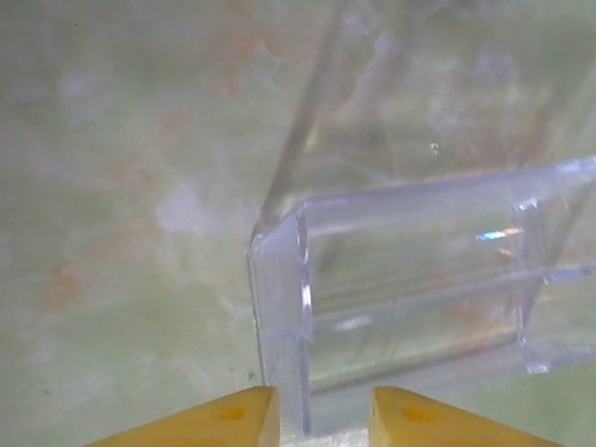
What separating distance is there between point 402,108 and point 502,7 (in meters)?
0.054

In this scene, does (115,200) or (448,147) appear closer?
(115,200)

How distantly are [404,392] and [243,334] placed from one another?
9.8 cm

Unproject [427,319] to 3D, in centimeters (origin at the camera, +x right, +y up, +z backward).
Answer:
(4.9, -3.6, -19.8)

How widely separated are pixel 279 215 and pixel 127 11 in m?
0.076

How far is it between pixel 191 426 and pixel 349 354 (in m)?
0.121

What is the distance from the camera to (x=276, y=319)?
181mm

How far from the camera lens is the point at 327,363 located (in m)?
0.189

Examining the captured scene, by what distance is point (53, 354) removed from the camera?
0.535ft

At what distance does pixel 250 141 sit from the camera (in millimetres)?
169

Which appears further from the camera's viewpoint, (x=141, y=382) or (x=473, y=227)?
(x=473, y=227)

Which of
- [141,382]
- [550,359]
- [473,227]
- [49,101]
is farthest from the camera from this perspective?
[550,359]

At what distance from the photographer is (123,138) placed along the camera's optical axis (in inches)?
6.24

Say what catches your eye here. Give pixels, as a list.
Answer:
- clear plastic stand (453, 284)

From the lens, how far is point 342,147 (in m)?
0.178

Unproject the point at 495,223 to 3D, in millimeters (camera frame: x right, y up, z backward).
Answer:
(75, 0, -199)

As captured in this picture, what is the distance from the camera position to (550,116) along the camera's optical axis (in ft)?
0.653

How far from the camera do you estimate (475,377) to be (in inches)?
8.21
